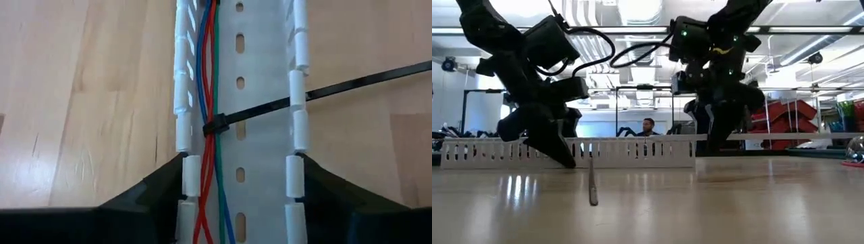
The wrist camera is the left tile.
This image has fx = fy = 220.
Left or right: which way must the jaws travel to line up with the duct at pixel [260, 128]? right
To point my fingers straight at the duct at pixel [260, 128], up or down in my image? up
